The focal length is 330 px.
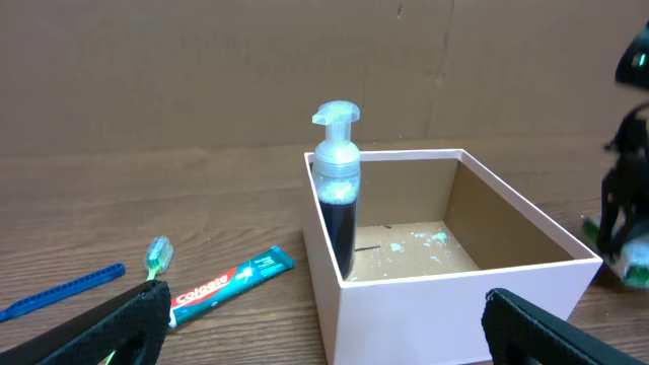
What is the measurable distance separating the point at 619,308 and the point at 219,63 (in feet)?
1.932

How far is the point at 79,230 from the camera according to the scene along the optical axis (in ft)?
1.243

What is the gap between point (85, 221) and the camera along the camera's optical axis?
39.5 centimetres

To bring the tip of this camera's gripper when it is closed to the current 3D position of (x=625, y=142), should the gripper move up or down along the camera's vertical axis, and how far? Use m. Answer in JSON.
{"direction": "up", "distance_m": 0.076}

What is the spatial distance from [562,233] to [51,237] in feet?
1.662

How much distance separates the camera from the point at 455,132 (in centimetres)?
69.6

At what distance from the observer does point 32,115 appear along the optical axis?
50.5cm

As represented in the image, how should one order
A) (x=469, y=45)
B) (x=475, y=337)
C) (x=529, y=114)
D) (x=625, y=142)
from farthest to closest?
(x=529, y=114), (x=469, y=45), (x=625, y=142), (x=475, y=337)

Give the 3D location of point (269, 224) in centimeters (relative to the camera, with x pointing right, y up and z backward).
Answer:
(-6.9, -5.0, -40.7)

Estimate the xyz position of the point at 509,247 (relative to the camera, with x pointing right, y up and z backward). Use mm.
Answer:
(177, -62, -314)

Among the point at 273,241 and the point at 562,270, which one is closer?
the point at 562,270

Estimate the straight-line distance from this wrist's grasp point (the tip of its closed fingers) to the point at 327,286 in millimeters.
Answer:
147

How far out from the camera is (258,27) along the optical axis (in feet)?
1.678

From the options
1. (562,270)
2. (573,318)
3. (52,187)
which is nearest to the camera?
(562,270)

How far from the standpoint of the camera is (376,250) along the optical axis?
37.2 centimetres

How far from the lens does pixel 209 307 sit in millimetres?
293

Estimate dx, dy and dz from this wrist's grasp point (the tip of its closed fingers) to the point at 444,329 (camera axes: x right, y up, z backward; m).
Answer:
(0.084, -0.068, -0.133)

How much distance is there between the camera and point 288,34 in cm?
52.6

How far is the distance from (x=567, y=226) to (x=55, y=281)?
0.585 meters

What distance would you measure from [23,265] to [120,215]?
0.334 feet

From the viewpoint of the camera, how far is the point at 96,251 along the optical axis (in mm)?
350

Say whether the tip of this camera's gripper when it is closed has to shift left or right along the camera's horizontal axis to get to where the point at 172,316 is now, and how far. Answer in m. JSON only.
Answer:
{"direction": "left", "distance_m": 0.123}

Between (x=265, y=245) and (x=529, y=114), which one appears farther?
(x=529, y=114)

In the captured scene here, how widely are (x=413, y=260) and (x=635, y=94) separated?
2.552 feet

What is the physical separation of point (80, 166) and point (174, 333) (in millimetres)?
384

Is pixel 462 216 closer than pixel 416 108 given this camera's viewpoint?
Yes

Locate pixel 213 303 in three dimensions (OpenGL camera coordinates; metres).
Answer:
(-0.097, -0.104, -0.285)
